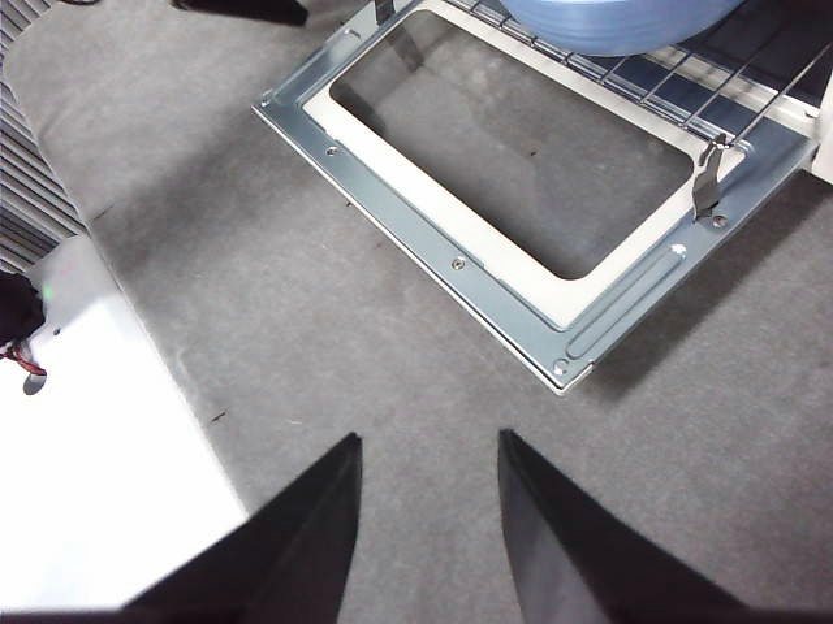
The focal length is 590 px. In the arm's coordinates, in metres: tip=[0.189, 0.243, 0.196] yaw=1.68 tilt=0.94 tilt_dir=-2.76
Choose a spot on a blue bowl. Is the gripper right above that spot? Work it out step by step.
Blue bowl: at (586, 26)
Going straight down, the gripper lands at: (558, 558)
Offset right in the picture ≈ 0.048 m
Offset up in the picture ≈ 0.184 m
Picture right, in the arm's axes = (cos(yaw), sin(yaw)) = (cos(1.68), sin(1.68)) = (-0.109, 0.994)
Picture up, in the arm's axes = (-sin(yaw), cos(yaw)) = (-0.994, -0.109)
Move = offset right × picture right + offset up × picture up = 0.048 × (-0.109, 0.994) + 0.184 × (-0.994, -0.109) = (-0.188, 0.028) m
Target = tip + move = (0.189, 0.243) + (-0.188, 0.028) = (0.001, 0.271) m
Distance to move = √((-0.188)² + 0.028²) = 0.190 m
Lined up (within 0.02 m)? 0.190 ≥ 0.02, so no
